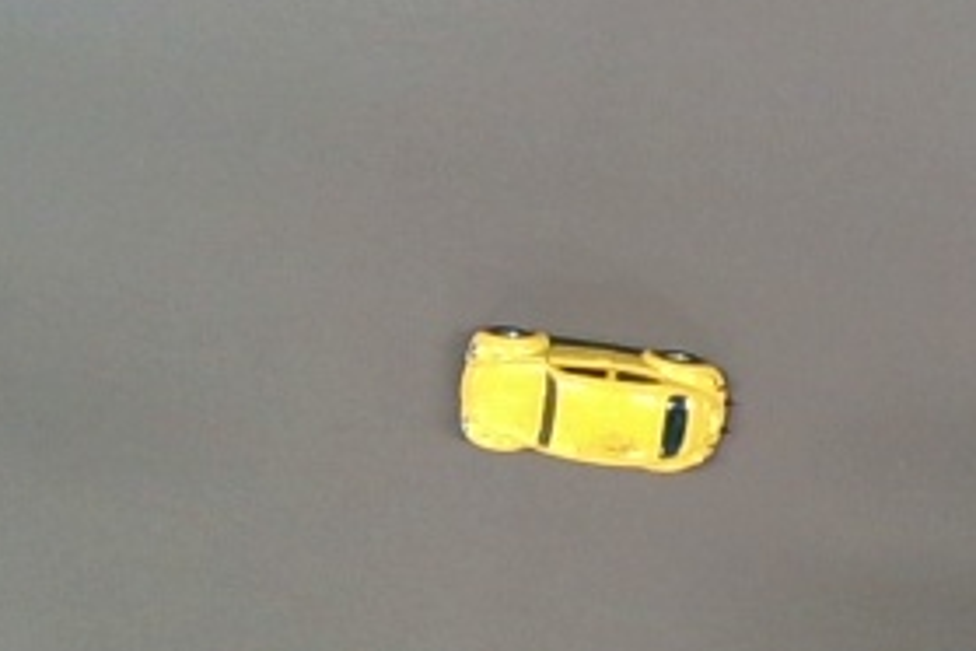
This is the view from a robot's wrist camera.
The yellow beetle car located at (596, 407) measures 4.5 centimeters across.
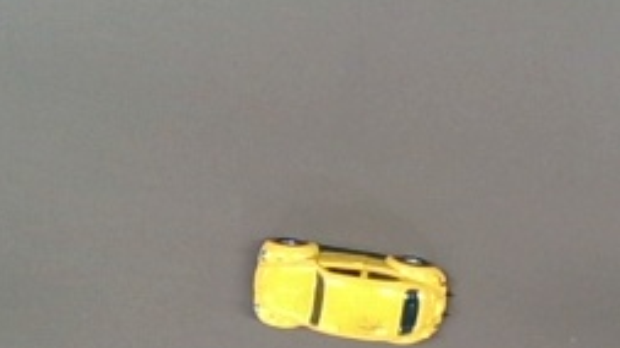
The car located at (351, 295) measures 4.5 centimeters across.
